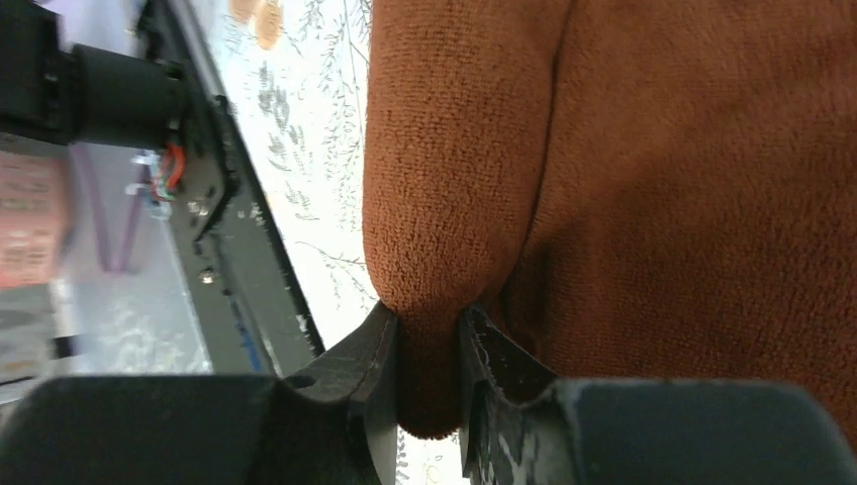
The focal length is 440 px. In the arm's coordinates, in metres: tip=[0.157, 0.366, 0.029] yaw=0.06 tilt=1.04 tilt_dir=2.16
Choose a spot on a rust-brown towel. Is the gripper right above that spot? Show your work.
Rust-brown towel: pixel (611, 179)
Going straight down, the gripper lands at: (449, 295)
Error right in the picture ≈ 0.054 m
Error up in the picture ≈ 0.038 m
Picture right, in the arm's axes = (cos(yaw), sin(yaw)) = (cos(0.06), sin(0.06)) = (0.998, 0.060)
Picture up, in the arm's axes = (-sin(yaw), cos(yaw)) = (-0.060, 0.998)
Move = error right × picture right + error up × picture up = 0.054 × (0.998, 0.060) + 0.038 × (-0.060, 0.998) = (0.052, 0.041) m
Goal = tip + move = (0.157, 0.366) + (0.052, 0.041) = (0.209, 0.407) m
Length of the move = √(0.052² + 0.041²) = 0.066 m
Lined up (within 0.02 m)? 0.066 ≥ 0.02, so no
